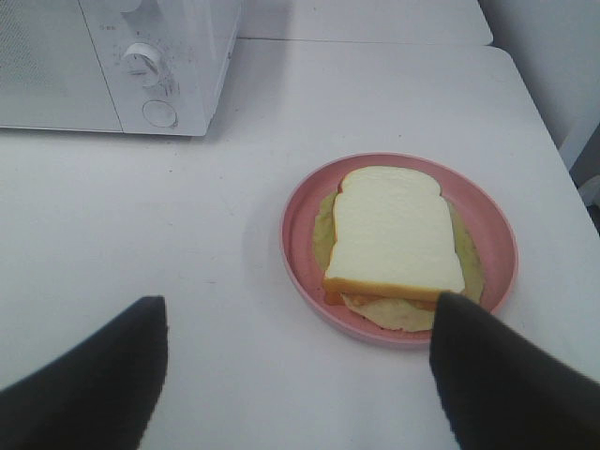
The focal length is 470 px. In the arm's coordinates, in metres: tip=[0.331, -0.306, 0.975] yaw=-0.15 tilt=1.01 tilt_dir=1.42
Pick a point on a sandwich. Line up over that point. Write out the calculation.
Sandwich: at (394, 230)
Going straight down, the gripper lands: below the picture
Offset right in the picture ≈ 0.087 m
Offset up in the picture ≈ 0.172 m
Picture right, in the arm's axes = (cos(yaw), sin(yaw)) = (cos(-0.15), sin(-0.15)) = (0.989, -0.149)
Picture up, in the arm's axes = (-sin(yaw), cos(yaw)) = (0.149, 0.989)
Move = offset right · picture right + offset up · picture up = 0.087 · (0.989, -0.149) + 0.172 · (0.149, 0.989) = (0.112, 0.157) m
New position = tip + move = (0.331, -0.306) + (0.112, 0.157) = (0.443, -0.149) m
Length of the move = √(0.112² + 0.157²) = 0.193 m
Lined up before the move (within 0.02 m)? 0.193 ≥ 0.02, so no
